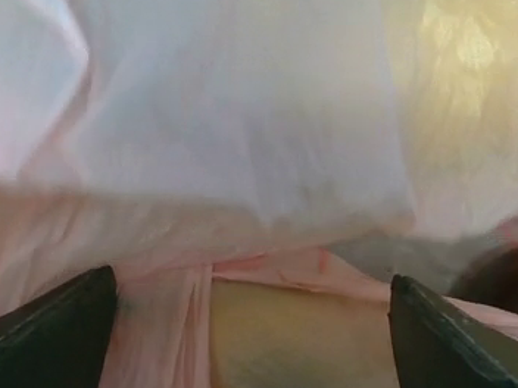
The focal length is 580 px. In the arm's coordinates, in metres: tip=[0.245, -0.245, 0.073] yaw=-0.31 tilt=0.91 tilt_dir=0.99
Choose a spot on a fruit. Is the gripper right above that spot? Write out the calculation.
Fruit: pixel (290, 362)
Where the gripper would land: (241, 281)
Gap right in the image ~ 0.012 m
Gap up in the image ~ -0.021 m
Image right, in the arm's axes = (cos(yaw), sin(yaw)) = (cos(-0.31), sin(-0.31)) = (0.952, -0.305)
Image up, in the arm's axes = (-sin(yaw), cos(yaw)) = (0.305, 0.952)
Move = gap right * image right + gap up * image up = 0.012 * (0.952, -0.305) + (-0.021) * (0.305, 0.952) = (0.005, -0.024) m
Target = tip + move = (0.245, -0.245) + (0.005, -0.024) = (0.250, -0.269) m
Length of the move = sqrt(0.005**2 + (-0.024)**2) = 0.025 m
Lined up (within 0.02 m)? 0.025 >= 0.02, so no
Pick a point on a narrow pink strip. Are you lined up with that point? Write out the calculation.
Narrow pink strip: pixel (174, 375)
Where the gripper would land: (241, 281)
Gap right in the image ~ -0.019 m
Gap up in the image ~ -0.023 m
Image right, in the arm's axes = (cos(yaw), sin(yaw)) = (cos(-0.31), sin(-0.31)) = (0.952, -0.305)
Image up, in the arm's axes = (-sin(yaw), cos(yaw)) = (0.305, 0.952)
Move = gap right * image right + gap up * image up = -0.019 * (0.952, -0.305) + (-0.023) * (0.305, 0.952) = (-0.025, -0.016) m
Target = tip + move = (0.245, -0.245) + (-0.025, -0.016) = (0.220, -0.261) m
Length of the move = sqrt((-0.025)**2 + (-0.016)**2) = 0.030 m
Lined up (within 0.02 m)? 0.030 >= 0.02, so no
